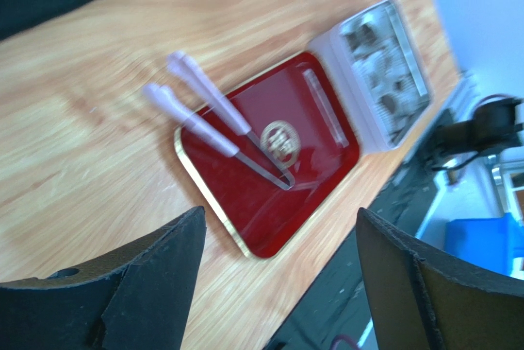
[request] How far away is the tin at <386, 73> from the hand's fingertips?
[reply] 42.7 cm.
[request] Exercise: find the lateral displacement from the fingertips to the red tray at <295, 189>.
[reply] 1.5 cm right.
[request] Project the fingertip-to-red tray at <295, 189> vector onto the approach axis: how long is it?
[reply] 15.2 cm.
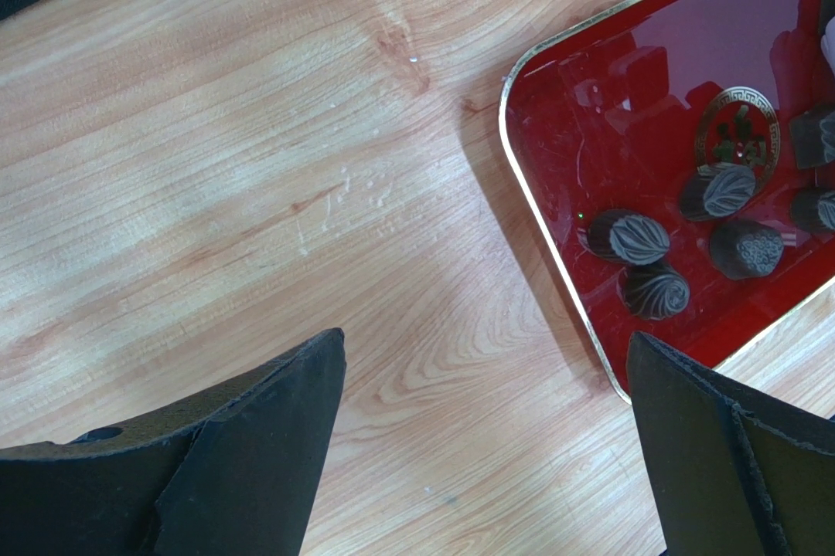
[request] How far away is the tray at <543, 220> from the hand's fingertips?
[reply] 7.0 cm.
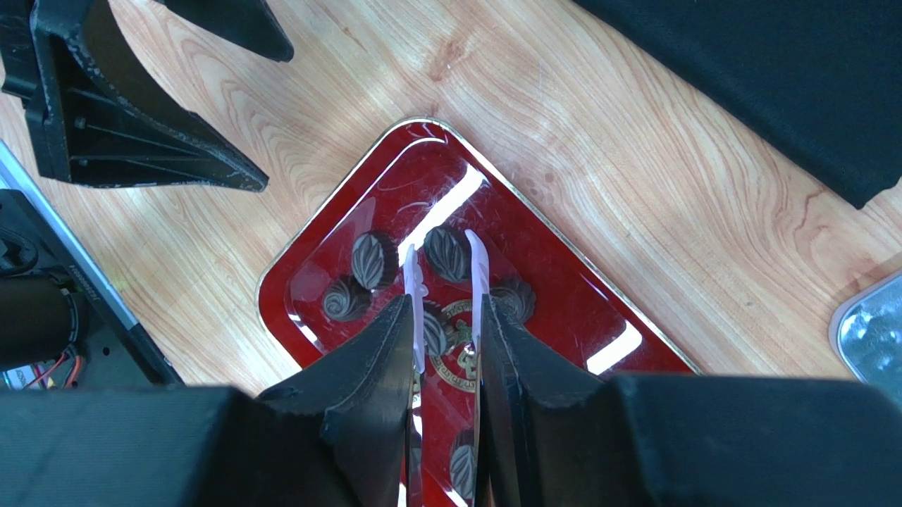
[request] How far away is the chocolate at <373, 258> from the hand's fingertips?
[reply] 12.1 cm.
